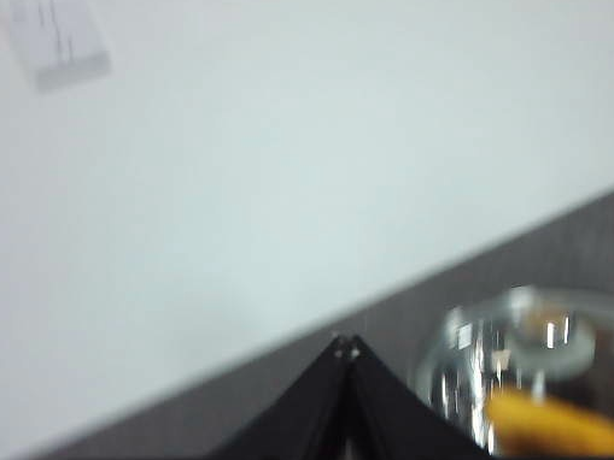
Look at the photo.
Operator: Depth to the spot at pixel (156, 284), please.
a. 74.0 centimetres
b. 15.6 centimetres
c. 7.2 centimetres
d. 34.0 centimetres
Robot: a. 74.0 centimetres
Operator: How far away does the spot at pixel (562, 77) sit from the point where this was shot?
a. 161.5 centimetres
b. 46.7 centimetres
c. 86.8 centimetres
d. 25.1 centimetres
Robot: c. 86.8 centimetres
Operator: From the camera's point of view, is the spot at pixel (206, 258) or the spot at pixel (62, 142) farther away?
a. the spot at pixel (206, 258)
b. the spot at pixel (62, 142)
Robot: a. the spot at pixel (206, 258)
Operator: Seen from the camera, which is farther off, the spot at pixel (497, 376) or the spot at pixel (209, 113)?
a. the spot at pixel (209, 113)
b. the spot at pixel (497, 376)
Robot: a. the spot at pixel (209, 113)
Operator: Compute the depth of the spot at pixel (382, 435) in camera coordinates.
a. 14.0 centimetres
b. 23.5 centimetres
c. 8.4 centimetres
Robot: c. 8.4 centimetres
